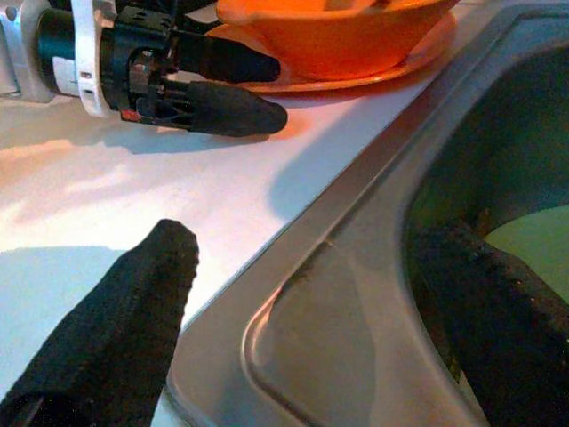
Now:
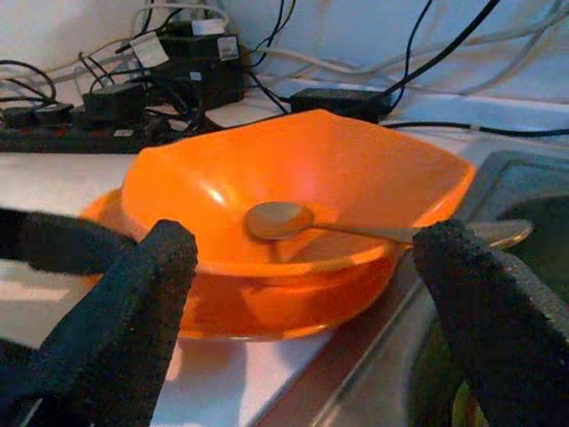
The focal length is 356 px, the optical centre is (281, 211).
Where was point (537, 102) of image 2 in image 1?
out of view
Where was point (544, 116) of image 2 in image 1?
out of view
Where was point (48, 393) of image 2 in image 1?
on the gripper
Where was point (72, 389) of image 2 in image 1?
on the gripper
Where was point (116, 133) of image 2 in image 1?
hidden
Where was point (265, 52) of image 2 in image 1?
out of view
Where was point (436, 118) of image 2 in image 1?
out of view
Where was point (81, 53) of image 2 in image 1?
out of view
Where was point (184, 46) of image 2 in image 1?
out of view
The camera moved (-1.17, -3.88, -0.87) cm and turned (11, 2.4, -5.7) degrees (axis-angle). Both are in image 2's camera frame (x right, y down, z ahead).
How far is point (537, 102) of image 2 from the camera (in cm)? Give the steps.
Same point in image 1: out of view, so can't triangulate
Depth by eye ≈ 38.6 cm
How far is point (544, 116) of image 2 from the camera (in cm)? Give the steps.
Same point in image 1: out of view, so can't triangulate
Depth by eye ≈ 38.4 cm
